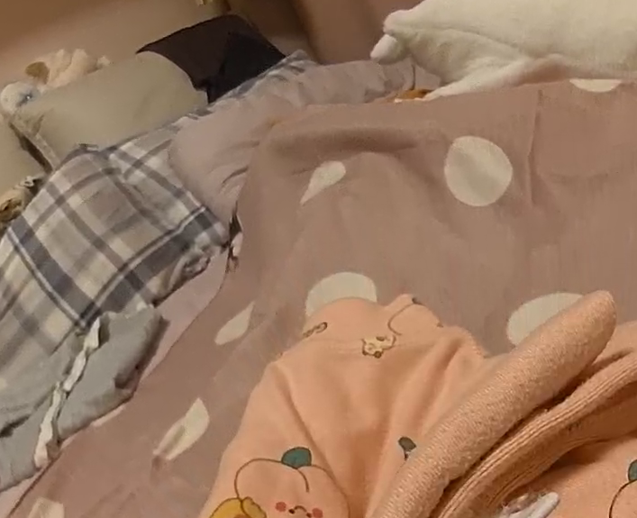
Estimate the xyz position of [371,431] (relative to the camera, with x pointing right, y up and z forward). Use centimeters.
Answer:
(1.8, -5.8, 18.0)

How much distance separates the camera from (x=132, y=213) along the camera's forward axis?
2.958ft

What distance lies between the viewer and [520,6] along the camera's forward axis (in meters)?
0.562

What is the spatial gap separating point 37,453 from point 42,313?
0.250m

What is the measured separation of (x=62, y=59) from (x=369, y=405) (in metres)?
1.398

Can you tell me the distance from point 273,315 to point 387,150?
0.206 metres

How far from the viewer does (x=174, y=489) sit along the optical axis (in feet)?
1.303

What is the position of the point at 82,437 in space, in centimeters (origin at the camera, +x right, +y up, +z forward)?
(-27.1, -18.2, 56.5)

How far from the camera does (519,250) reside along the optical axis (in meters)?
0.458

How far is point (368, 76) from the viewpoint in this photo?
109.9 centimetres

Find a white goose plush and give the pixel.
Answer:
(629,28)

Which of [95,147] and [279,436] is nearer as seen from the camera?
[279,436]

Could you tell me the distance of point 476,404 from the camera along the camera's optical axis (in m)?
0.089

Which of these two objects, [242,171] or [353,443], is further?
[242,171]

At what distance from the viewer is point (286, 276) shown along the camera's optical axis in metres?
0.555

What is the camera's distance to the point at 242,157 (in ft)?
3.046

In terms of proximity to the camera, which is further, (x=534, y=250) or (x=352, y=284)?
(x=352, y=284)

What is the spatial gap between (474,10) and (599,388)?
1.967 feet
